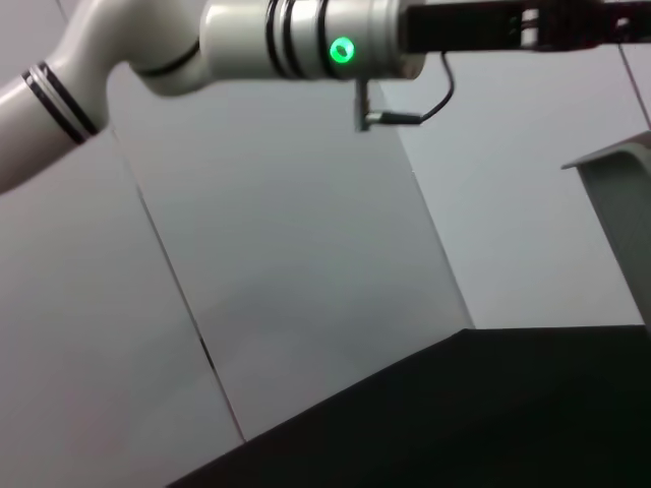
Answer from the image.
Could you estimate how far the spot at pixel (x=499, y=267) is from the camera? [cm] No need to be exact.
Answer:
86cm, roughly.
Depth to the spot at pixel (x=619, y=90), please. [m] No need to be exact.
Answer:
Maybe 0.64m.
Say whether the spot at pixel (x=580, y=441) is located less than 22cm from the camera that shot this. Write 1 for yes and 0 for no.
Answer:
0
